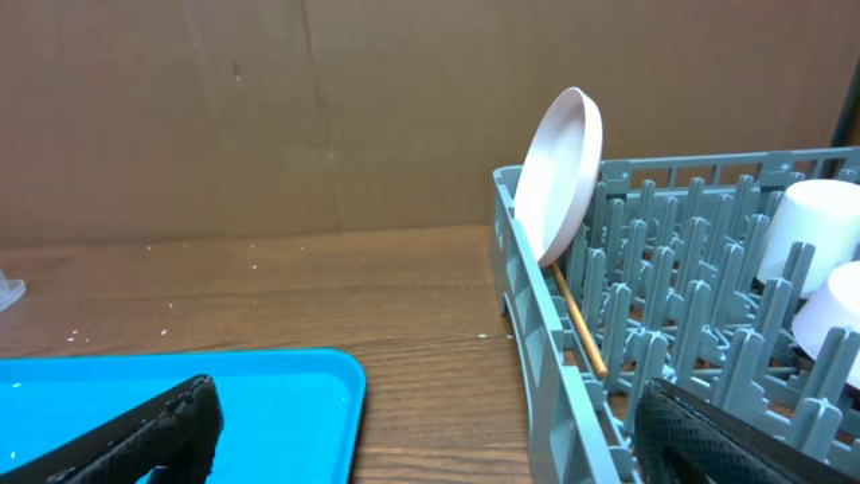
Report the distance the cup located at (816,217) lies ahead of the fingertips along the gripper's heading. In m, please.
0.253 metres
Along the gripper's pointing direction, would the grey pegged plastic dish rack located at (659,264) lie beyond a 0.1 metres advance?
yes
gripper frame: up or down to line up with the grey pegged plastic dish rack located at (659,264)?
down
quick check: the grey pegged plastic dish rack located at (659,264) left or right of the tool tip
right
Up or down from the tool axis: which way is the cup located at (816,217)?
down
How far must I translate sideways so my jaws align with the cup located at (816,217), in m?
0.310 metres to the right
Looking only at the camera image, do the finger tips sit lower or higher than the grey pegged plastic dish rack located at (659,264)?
lower
